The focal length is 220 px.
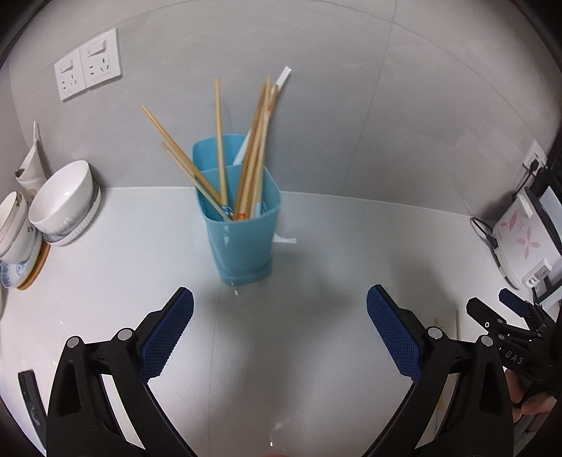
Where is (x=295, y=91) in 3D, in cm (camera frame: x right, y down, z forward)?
(2.3, -19.4, 25.4)

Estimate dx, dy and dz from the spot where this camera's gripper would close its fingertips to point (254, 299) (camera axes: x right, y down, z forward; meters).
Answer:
(-0.032, 0.054, 0.144)

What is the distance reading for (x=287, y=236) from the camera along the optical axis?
0.343 meters

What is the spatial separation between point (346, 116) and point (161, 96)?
28.1cm

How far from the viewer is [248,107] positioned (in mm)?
274

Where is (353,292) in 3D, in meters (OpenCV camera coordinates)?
(0.108, 0.088, 0.292)

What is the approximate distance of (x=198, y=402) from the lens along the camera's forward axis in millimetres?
181

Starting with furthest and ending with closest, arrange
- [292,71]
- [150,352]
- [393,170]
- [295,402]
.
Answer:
[393,170], [292,71], [295,402], [150,352]

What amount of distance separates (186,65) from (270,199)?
0.227 m

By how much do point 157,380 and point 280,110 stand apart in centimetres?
39.9

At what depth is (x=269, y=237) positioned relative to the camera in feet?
0.757

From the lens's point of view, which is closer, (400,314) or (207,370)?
(400,314)

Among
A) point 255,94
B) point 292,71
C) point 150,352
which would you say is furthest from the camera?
point 255,94

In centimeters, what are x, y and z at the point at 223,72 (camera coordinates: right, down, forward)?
(-7.5, -21.5, 22.7)

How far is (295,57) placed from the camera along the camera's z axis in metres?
0.213

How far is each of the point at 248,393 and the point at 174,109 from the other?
398mm

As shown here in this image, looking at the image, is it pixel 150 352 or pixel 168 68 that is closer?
pixel 150 352

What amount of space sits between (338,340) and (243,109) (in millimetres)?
344

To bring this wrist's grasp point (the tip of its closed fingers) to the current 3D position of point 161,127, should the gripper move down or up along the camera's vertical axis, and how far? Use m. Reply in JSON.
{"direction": "up", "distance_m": 0.147}

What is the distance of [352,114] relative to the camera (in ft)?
0.907

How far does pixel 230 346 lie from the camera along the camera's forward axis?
0.232m

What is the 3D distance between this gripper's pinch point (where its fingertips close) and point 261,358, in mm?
153

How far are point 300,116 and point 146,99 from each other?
0.795 feet

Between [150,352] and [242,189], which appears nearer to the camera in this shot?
[150,352]

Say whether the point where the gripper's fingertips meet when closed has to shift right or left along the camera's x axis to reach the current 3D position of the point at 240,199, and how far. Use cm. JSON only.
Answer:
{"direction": "left", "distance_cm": 4.5}

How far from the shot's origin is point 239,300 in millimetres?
272

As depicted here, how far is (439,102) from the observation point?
0.232 m
